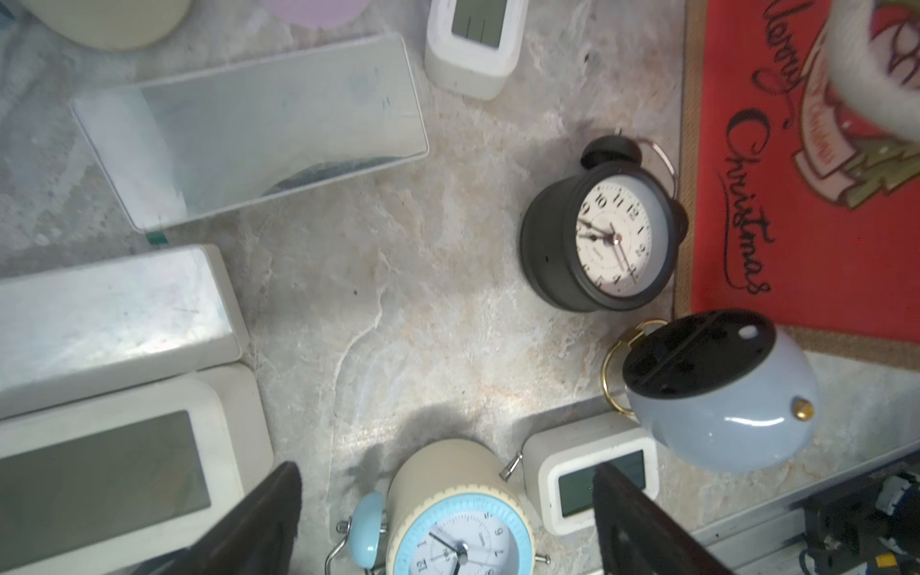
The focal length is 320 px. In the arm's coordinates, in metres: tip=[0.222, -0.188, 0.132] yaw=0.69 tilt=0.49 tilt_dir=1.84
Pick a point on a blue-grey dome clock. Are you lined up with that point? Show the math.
Blue-grey dome clock: pixel (721, 413)
Going straight down, the gripper lands at: (416, 369)
Error right in the image ≈ 0.138 m
Error up in the image ≈ -0.006 m
Image right, in the arm's axes = (cos(yaw), sin(yaw)) = (cos(0.69), sin(0.69)) = (0.771, 0.637)
Image up, in the arm's axes = (-sin(yaw), cos(yaw)) = (-0.637, 0.771)
Move = error right * image right + error up * image up = 0.138 * (0.771, 0.637) + (-0.006) * (-0.637, 0.771) = (0.110, 0.083) m
Target = tip + move = (0.222, -0.188) + (0.110, 0.083) = (0.332, -0.105) m
Distance to move = sqrt(0.110^2 + 0.083^2) = 0.138 m
Lined up (within 0.02 m)? 0.138 >= 0.02, so no
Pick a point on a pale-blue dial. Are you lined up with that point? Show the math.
Pale-blue dial: pixel (458, 518)
Going straight down, the gripper lands at: (416, 369)
Error right in the image ≈ 0.019 m
Error up in the image ≈ -0.069 m
Image right, in the arm's axes = (cos(yaw), sin(yaw)) = (cos(0.69), sin(0.69)) = (0.771, 0.637)
Image up, in the arm's axes = (-sin(yaw), cos(yaw)) = (-0.637, 0.771)
Move = error right * image right + error up * image up = 0.019 * (0.771, 0.637) + (-0.069) * (-0.637, 0.771) = (0.059, -0.041) m
Target = tip + move = (0.222, -0.188) + (0.059, -0.041) = (0.281, -0.229) m
Distance to move = sqrt(0.059^2 + (-0.041)^2) = 0.072 m
Lined up (within 0.02 m)? 0.072 >= 0.02, so no
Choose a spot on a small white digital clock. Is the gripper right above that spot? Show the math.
Small white digital clock: pixel (472, 44)
Going straight down, the gripper lands at: (416, 369)
Error right in the image ≈ 0.031 m
Error up in the image ≈ 0.177 m
Image right, in the arm's axes = (cos(yaw), sin(yaw)) = (cos(0.69), sin(0.69)) = (0.771, 0.637)
Image up, in the arm's axes = (-sin(yaw), cos(yaw)) = (-0.637, 0.771)
Move = error right * image right + error up * image up = 0.031 * (0.771, 0.637) + 0.177 * (-0.637, 0.771) = (-0.089, 0.156) m
Target = tip + move = (0.222, -0.188) + (-0.089, 0.156) = (0.133, -0.032) m
Distance to move = sqrt((-0.089)^2 + 0.156^2) = 0.180 m
Lined up (within 0.02 m)? 0.180 >= 0.02, so no
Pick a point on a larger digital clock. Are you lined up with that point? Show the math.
Larger digital clock: pixel (115, 473)
Going straight down, the gripper lands at: (416, 369)
Error right in the image ≈ -0.136 m
Error up in the image ≈ -0.024 m
Image right, in the arm's axes = (cos(yaw), sin(yaw)) = (cos(0.69), sin(0.69)) = (0.771, 0.637)
Image up, in the arm's axes = (-sin(yaw), cos(yaw)) = (-0.637, 0.771)
Move = error right * image right + error up * image up = -0.136 * (0.771, 0.637) + (-0.024) * (-0.637, 0.771) = (-0.090, -0.105) m
Target = tip + move = (0.222, -0.188) + (-0.090, -0.105) = (0.132, -0.293) m
Distance to move = sqrt((-0.090)^2 + (-0.105)^2) = 0.138 m
Lined up (within 0.02 m)? 0.138 >= 0.02, so no
